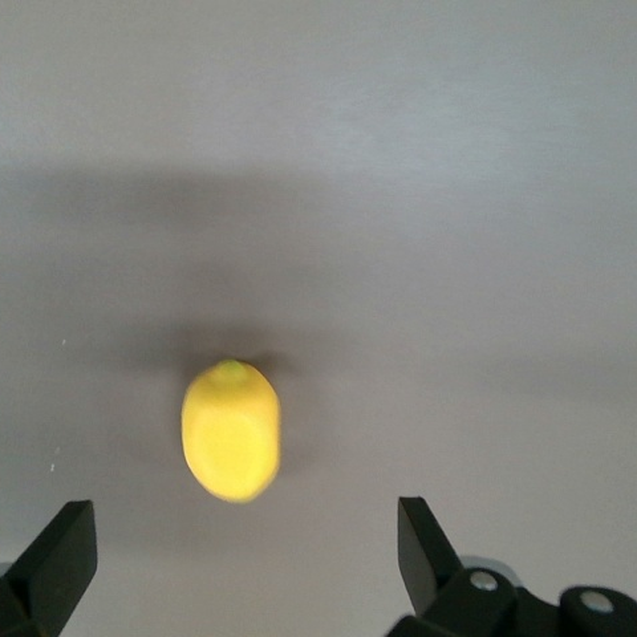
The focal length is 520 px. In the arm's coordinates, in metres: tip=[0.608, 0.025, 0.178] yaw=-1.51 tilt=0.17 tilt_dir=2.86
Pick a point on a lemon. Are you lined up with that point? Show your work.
Lemon: pixel (231, 405)
Where the gripper would land: (276, 339)
Offset right in the picture ~ -0.022 m
Offset up in the picture ~ -0.023 m
Picture right, in the arm's axes = (cos(yaw), sin(yaw)) = (cos(-1.51), sin(-1.51)) = (0.061, -0.998)
Picture up, in the arm's axes = (-sin(yaw), cos(yaw)) = (0.998, 0.061)
Move = offset right * picture right + offset up * picture up = -0.022 * (0.061, -0.998) + (-0.023) * (0.998, 0.061) = (-0.024, 0.021) m
Target = tip + move = (0.608, 0.025) + (-0.024, 0.021) = (0.584, 0.046) m
Length of the move = sqrt((-0.024)**2 + 0.021**2) = 0.032 m
Lined up (within 0.02 m)? 0.032 >= 0.02, so no
